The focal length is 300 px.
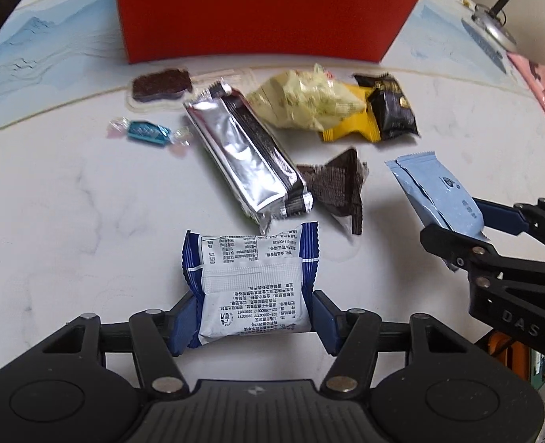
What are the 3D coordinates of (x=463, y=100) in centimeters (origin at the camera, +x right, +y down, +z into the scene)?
(27.6, -17.2, 33.4)

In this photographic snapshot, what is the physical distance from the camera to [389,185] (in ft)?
0.80

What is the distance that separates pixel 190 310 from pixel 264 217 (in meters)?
0.09

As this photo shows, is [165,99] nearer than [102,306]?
No

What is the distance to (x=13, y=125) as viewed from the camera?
188mm

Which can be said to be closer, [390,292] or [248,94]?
[390,292]

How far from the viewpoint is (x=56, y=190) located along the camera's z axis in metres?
0.18

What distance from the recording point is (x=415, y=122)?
25.7 cm

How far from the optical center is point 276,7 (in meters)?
0.21

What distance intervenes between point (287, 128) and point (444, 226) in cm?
14.6

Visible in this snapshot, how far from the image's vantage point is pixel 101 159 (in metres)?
0.20

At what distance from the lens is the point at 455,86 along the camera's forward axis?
0.34 meters

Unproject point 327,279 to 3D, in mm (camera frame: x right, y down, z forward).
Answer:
(39, 40, 204)

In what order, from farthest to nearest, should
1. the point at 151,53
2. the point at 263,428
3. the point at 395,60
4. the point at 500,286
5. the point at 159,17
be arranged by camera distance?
1. the point at 395,60
2. the point at 151,53
3. the point at 159,17
4. the point at 500,286
5. the point at 263,428

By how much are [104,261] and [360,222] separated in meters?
0.18

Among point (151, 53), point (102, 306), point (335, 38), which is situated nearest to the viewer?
point (102, 306)

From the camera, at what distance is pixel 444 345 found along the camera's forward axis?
77 mm

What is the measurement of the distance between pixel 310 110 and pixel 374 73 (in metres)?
0.16

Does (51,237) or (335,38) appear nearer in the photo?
(51,237)

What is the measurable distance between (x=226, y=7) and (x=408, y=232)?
0.803 ft

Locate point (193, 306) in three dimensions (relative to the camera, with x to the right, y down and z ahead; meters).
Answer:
(-0.037, 0.040, 0.132)

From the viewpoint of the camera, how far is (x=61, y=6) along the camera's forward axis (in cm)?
25.3

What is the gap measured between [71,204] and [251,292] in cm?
14.9
